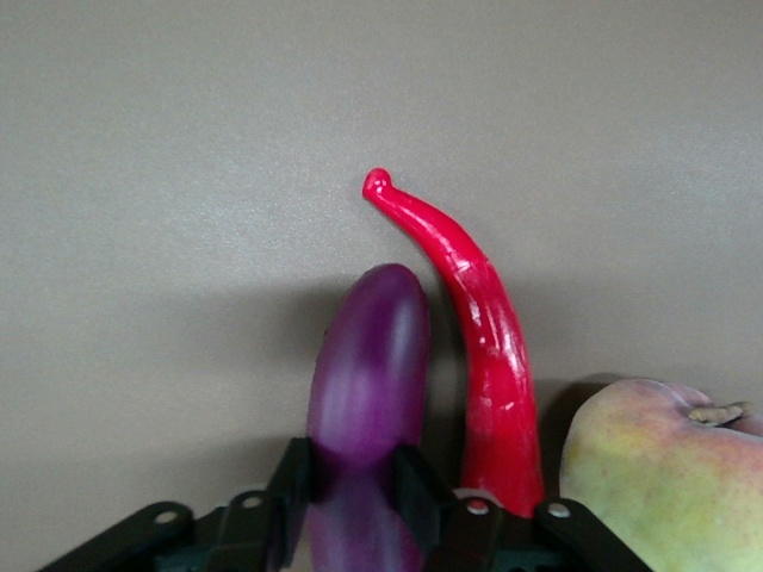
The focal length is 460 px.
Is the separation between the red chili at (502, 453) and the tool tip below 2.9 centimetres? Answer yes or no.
no
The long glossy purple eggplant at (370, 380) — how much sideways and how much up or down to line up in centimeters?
right: 0.6 centimetres, then up: 3.7 centimetres
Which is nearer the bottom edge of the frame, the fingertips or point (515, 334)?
the fingertips
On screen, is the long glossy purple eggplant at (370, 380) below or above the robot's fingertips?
above
